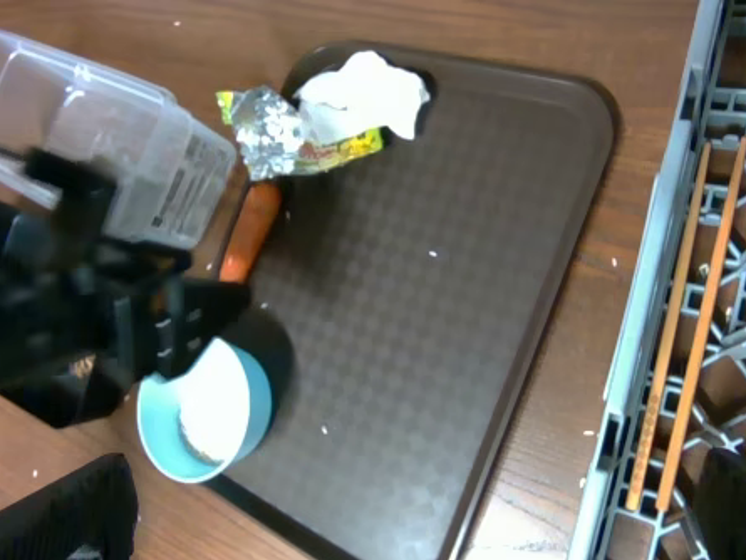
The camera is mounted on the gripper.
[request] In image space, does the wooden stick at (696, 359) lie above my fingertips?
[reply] Yes.
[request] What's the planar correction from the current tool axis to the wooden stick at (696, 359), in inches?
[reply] The gripper should go 6.6 inches right and 3.9 inches down.
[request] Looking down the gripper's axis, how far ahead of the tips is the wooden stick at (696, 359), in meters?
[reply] Around 0.216 meters forward.
